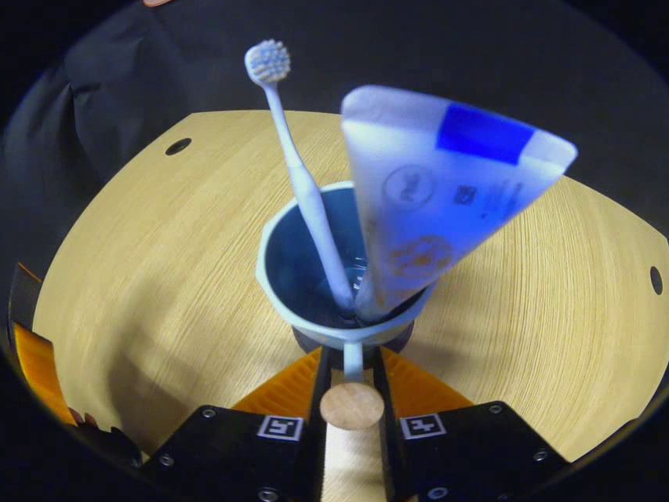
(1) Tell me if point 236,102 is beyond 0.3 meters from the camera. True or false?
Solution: True
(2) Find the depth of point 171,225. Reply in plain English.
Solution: Roughly 0.261 meters from the viewpoint.
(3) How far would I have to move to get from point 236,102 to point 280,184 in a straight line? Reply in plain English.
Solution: Somewhere around 0.286 meters.
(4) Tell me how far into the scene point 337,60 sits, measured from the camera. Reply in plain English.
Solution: The depth is 0.238 meters.
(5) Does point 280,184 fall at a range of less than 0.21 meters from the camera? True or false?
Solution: False
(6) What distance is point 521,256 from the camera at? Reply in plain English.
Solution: It's about 0.204 meters away.
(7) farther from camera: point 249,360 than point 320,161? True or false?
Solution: False
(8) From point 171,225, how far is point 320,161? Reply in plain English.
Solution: About 0.205 meters.
